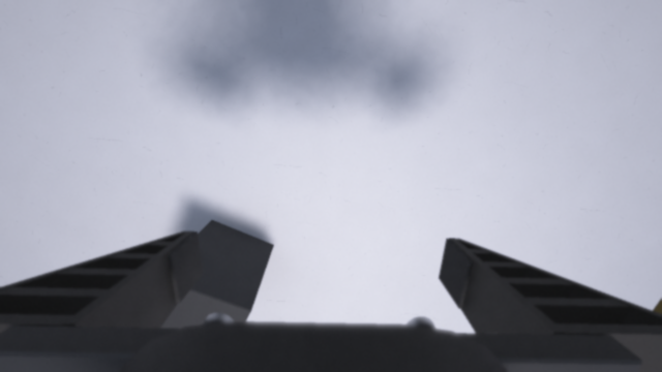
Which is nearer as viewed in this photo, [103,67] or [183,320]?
[183,320]

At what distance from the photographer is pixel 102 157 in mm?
212

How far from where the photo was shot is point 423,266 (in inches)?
10.21

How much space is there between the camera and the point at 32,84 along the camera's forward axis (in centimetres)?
19.2

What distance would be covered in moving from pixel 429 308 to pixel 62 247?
0.388 metres

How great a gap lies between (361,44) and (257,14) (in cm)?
8.2

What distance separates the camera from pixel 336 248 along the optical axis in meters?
0.249

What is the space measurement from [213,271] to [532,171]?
11.54 inches

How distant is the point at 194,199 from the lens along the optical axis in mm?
227

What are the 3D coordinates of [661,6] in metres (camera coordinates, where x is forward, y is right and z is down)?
(0.190, 0.259, -0.141)

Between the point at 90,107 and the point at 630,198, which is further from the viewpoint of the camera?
the point at 630,198

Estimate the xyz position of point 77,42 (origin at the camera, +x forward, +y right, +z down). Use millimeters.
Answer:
(184, -193, -109)

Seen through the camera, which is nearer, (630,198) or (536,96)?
(536,96)

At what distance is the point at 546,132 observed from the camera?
21.8cm

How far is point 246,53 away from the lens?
0.190m

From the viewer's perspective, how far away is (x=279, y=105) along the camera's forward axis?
20.3cm

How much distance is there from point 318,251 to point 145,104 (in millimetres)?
200

